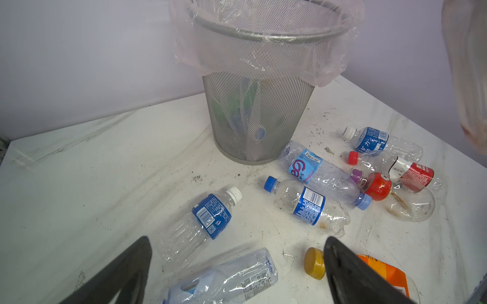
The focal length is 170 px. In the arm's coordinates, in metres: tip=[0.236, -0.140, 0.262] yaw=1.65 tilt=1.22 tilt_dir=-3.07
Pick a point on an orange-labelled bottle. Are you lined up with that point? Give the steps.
Orange-labelled bottle: pixel (396, 278)
Where the gripper would land if lowered straight down: (233, 292)
Gap right in the image ≈ 0.253 m
Gap up in the image ≈ 0.016 m
Image right, in the arm's axes = (cos(yaw), sin(yaw)) = (cos(1.65), sin(1.65)) = (-0.079, 0.997)
Image up, in the arm's axes = (-sin(yaw), cos(yaw)) = (-0.997, -0.079)
Move = gap right × image right + gap up × image up = 0.253 × (-0.079, 0.997) + 0.016 × (-0.997, -0.079) = (-0.036, 0.251) m
Target = tip + move = (0.236, -0.140) + (-0.036, 0.251) = (0.200, 0.111) m
Length of the move = √((-0.036)² + 0.251²) = 0.254 m
Lined up (within 0.02 m)? 0.254 ≥ 0.02, so no
